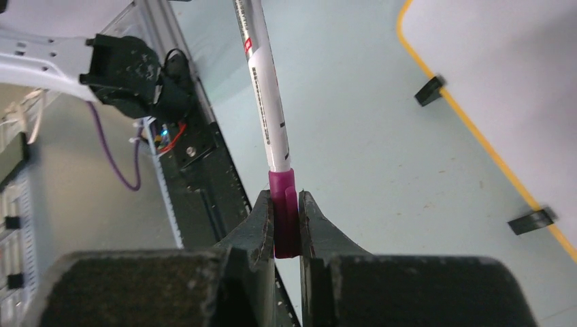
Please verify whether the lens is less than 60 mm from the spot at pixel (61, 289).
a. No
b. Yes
b
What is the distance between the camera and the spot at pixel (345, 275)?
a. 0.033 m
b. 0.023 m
a
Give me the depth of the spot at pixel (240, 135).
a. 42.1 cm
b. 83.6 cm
a
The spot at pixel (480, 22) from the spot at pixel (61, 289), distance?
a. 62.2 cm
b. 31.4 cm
b
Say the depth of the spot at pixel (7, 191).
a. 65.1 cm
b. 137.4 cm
a
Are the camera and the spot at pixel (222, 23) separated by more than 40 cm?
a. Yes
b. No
a
